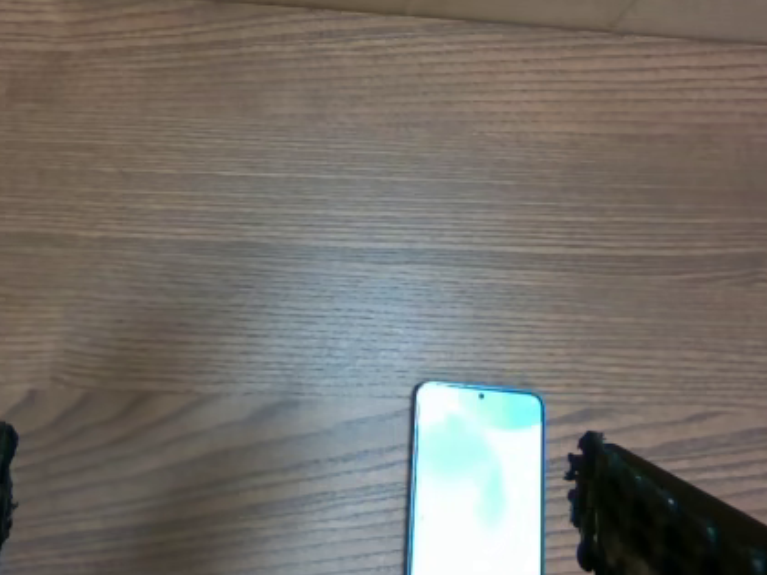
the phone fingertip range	271 mm
